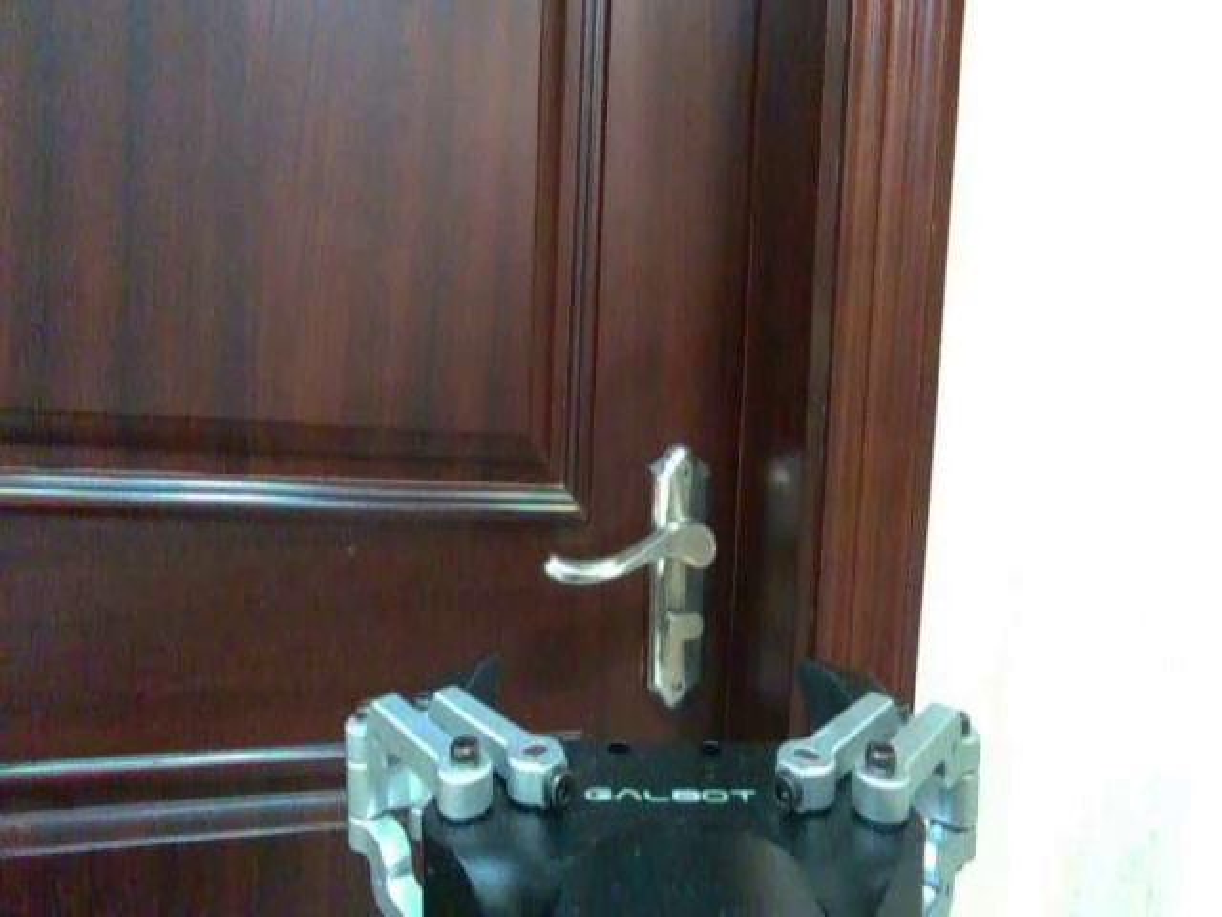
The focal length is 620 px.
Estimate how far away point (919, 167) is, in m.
0.355
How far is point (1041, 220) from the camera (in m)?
0.400
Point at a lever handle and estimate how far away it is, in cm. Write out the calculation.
Pixel: (684, 543)
Edge pixels: (544, 566), (714, 541)
Span in pixels = sqrt((714 - 544)**2 + (566 - 541)**2) = 172 px
Real span ~ 11.2 cm
Depth = focal length * real span / span in pixels = 620 * 11.2 / 172 = 40.4 cm
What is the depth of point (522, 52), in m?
0.409
